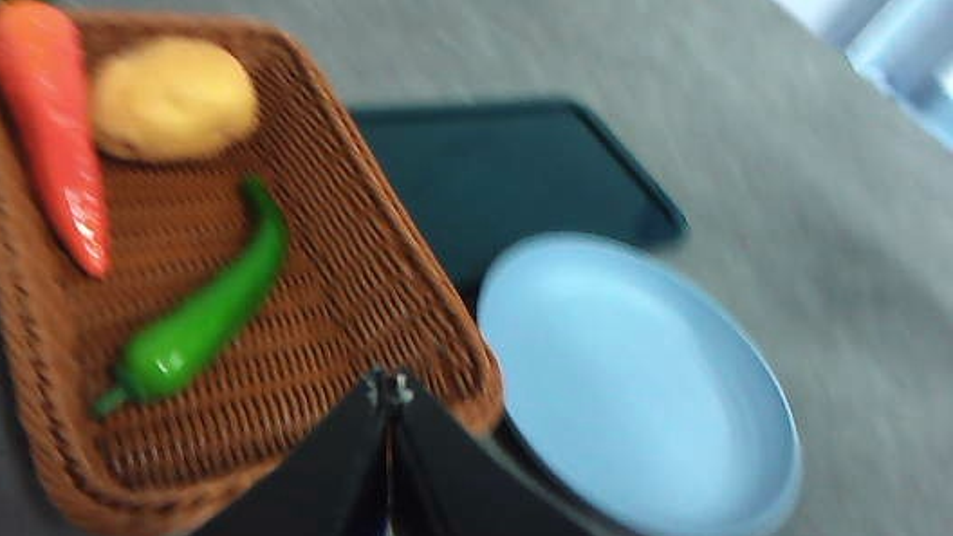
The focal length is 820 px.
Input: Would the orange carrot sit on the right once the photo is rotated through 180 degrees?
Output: yes
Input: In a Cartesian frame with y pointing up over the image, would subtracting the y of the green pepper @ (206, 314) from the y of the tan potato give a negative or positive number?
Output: positive
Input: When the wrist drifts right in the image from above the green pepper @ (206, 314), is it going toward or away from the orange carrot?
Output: away from
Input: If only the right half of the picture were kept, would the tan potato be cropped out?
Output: yes
